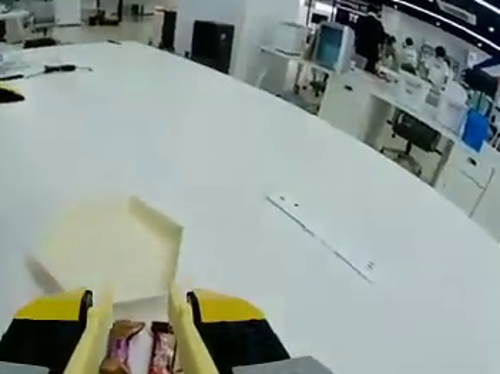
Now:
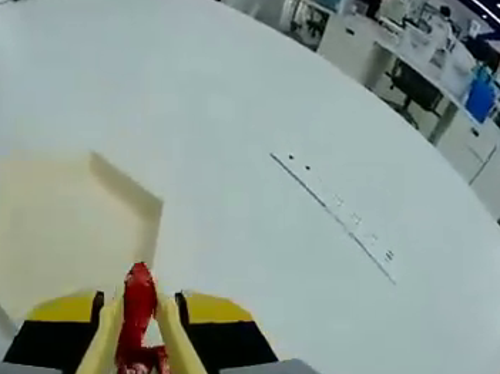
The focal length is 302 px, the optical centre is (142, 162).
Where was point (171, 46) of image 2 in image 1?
[185, 117]
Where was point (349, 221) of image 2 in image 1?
[333, 243]
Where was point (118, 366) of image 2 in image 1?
[152, 333]
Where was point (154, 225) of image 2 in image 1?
[176, 245]
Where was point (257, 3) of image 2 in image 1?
[262, 71]
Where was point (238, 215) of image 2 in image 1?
[240, 241]
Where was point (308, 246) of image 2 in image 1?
[297, 261]
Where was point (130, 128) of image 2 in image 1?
[156, 181]
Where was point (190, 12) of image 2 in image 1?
[200, 85]
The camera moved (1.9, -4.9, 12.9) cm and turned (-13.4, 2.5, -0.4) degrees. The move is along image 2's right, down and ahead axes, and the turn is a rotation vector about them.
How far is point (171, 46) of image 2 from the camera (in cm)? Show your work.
In image 1: (185, 117)
Lens distortion: too large to triangulate
Depth by eye ~ 70.6 cm
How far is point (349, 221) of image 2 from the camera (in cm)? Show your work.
In image 1: (333, 243)
Lens distortion: too large to triangulate
Depth by eye ~ 36.8 cm
